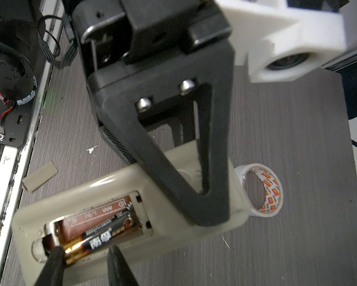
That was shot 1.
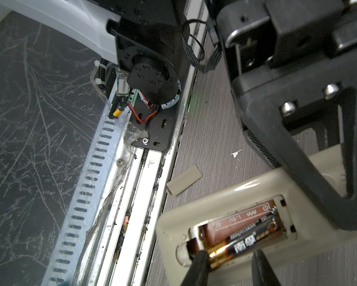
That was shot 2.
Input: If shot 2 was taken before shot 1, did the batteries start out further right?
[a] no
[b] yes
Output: b
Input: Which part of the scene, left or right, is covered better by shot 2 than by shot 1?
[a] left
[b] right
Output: a
